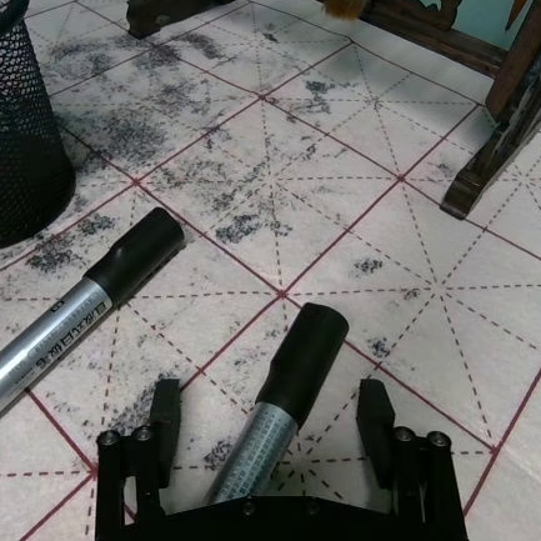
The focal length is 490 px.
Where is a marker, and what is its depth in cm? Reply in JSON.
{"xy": [109, 284], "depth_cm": 20.0}
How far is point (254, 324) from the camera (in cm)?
20.5
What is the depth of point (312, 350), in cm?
18.1
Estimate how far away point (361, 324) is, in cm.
20.7
